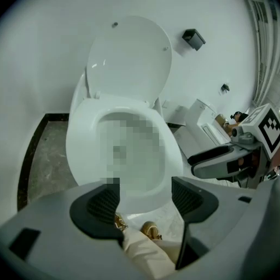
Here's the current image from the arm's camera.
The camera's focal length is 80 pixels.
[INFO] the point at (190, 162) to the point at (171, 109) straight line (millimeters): 994
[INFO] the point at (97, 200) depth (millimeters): 54
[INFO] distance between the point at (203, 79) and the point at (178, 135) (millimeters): 848
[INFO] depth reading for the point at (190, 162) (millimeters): 187
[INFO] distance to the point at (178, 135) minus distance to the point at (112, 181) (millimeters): 1033
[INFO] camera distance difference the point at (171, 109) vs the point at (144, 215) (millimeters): 588
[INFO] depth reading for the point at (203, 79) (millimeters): 712
